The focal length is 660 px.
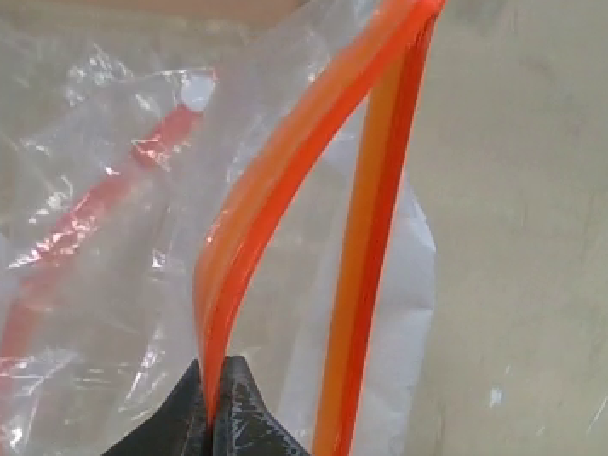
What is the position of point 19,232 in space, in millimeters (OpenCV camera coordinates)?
(-138, 2, 311)

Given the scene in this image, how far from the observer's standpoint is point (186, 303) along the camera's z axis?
1.000 feet

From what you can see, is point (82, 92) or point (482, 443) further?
point (82, 92)

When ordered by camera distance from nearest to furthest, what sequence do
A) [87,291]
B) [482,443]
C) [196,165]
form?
[482,443]
[87,291]
[196,165]

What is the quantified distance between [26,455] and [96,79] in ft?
0.615

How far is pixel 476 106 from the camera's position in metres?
0.328

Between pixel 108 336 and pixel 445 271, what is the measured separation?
157mm

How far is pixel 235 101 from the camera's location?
13.53 inches

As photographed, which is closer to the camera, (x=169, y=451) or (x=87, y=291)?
(x=169, y=451)

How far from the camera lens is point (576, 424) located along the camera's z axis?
0.282 meters

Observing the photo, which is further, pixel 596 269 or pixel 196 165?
pixel 196 165

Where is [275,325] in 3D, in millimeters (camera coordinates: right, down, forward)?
(-13, 44, 298)

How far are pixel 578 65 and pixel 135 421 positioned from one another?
0.883 ft

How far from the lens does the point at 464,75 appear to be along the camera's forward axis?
0.334 m

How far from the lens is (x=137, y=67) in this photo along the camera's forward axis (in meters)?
0.341

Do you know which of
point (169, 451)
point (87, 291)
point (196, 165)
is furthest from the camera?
point (196, 165)

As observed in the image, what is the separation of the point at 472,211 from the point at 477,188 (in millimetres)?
12

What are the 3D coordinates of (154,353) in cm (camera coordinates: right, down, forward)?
(-6.9, 5.7, 29.8)

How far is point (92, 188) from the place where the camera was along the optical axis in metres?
0.320

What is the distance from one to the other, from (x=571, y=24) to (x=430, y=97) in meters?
0.080

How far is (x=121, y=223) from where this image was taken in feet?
1.033

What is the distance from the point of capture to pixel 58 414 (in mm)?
286

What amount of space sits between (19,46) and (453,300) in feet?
0.843
